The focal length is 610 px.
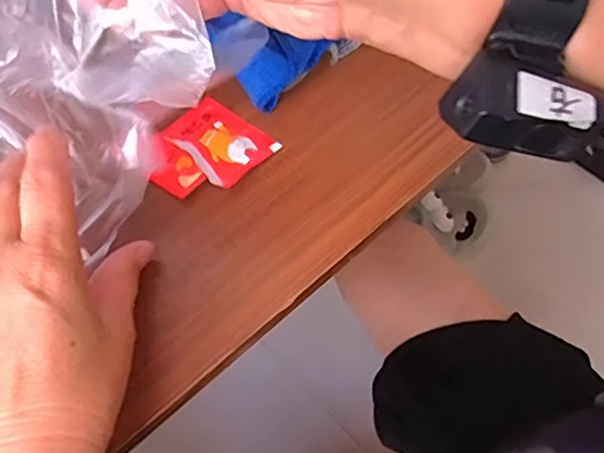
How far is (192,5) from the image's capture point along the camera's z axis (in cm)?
25.4

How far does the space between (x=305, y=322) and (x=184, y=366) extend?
0.72 meters

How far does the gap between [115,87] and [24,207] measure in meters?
0.07

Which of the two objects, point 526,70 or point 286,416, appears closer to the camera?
point 526,70

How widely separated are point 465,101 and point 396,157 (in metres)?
0.08

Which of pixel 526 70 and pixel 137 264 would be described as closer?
pixel 526 70

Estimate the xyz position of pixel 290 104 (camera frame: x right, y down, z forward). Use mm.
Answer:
(-7, -74, 368)

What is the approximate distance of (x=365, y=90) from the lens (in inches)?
13.73

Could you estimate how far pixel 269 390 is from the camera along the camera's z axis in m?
0.98

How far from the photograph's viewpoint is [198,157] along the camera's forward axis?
0.35m

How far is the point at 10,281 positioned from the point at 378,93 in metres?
0.21

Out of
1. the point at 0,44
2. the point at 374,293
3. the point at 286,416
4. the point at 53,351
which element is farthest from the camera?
the point at 286,416

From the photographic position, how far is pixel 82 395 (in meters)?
0.23

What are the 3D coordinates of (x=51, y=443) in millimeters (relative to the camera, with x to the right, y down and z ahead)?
(-90, 78, 222)

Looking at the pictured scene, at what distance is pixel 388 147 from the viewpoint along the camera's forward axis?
1.076 feet

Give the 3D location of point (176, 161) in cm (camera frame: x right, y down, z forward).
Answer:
(-7.3, -3.8, 35.3)

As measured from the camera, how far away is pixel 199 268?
12.51 inches

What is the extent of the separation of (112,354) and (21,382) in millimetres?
36

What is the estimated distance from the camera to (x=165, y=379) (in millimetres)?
284

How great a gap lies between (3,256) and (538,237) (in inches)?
34.73

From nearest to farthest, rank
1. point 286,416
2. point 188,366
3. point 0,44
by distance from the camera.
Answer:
point 0,44 < point 188,366 < point 286,416

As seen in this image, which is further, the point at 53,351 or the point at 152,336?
the point at 152,336

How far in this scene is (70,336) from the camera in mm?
237
